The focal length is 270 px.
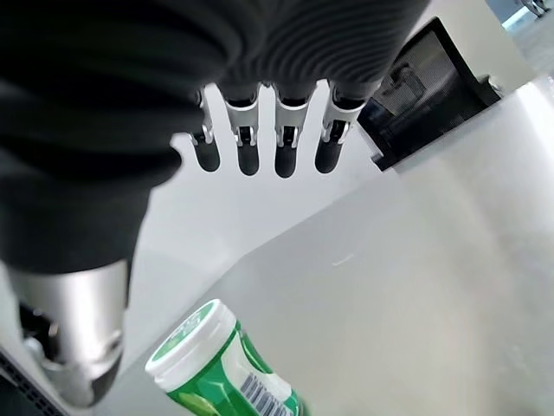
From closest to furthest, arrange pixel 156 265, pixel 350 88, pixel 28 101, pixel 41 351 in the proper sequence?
1. pixel 28 101
2. pixel 41 351
3. pixel 350 88
4. pixel 156 265

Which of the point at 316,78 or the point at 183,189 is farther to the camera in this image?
the point at 183,189

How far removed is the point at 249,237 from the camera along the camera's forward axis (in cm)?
74.2

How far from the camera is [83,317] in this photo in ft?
0.217

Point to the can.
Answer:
[227,365]

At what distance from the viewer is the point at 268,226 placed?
0.748 metres

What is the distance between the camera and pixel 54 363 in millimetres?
69

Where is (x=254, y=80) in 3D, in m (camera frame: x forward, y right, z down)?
(0.083, -0.003, -0.043)

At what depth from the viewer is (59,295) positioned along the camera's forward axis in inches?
2.43

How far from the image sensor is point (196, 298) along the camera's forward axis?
2.370ft

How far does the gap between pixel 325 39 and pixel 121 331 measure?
95 mm

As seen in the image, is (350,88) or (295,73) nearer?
(295,73)

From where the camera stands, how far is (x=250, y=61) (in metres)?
0.074

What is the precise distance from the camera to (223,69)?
0.061 metres

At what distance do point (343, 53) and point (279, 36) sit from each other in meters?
0.019

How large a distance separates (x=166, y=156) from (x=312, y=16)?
0.046 meters

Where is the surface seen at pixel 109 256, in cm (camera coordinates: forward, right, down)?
(6.3, -3.6, 0.8)

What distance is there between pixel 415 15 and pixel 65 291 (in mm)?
105
